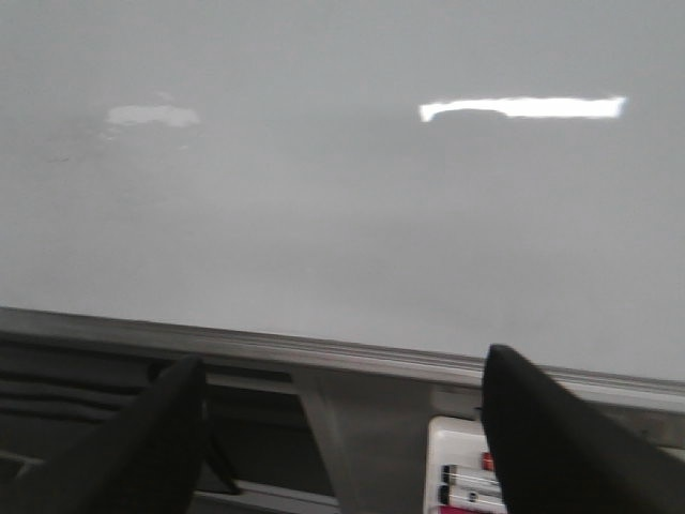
Operator: Need depth of the spot at x=577, y=300 from the camera. In meters, please. No need to be exact. Number only.
Robot: 0.30
Operator: Need depth of the spot at x=88, y=97 from the camera. In meters, please. No need to be exact. Number only.
Robot: 0.34
Operator: Need depth of the spot at x=78, y=321 from the camera. In meters, please. No need to be exact. Number only.
Robot: 0.38
Operator: Need depth of the spot at x=349, y=81 from the camera. In meters, please. No need to be exact. Number only.
Robot: 0.29
